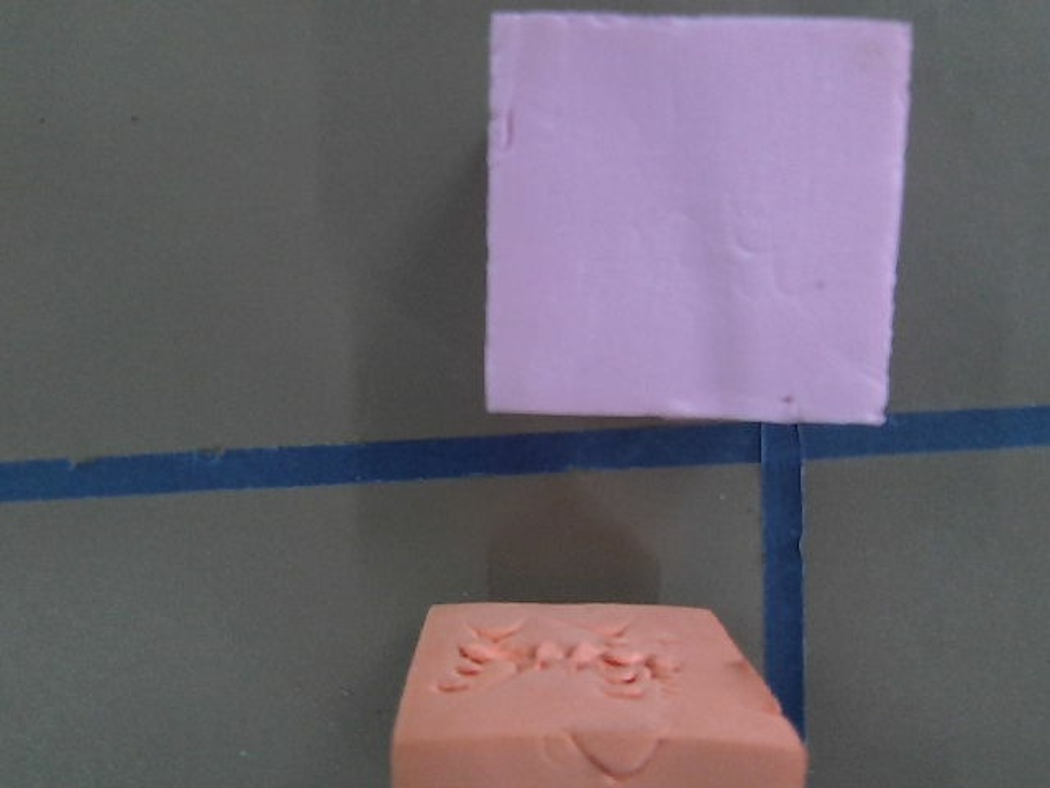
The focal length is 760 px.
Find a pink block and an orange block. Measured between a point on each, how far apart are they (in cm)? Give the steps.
Pink block: pixel (698, 173), depth ≈ 11.4 cm
Orange block: pixel (527, 696), depth ≈ 12.1 cm
Gap across the image ≈ 8.5 cm
Depth gap = 12.1 - 11.4 = 0.7 cm
Total distance = √(gap across the image² + depth gap²) = √(8.5² + 0.7²) = 8.5 cm
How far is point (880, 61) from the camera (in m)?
0.112
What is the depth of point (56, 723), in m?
0.186
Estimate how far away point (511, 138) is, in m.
0.113
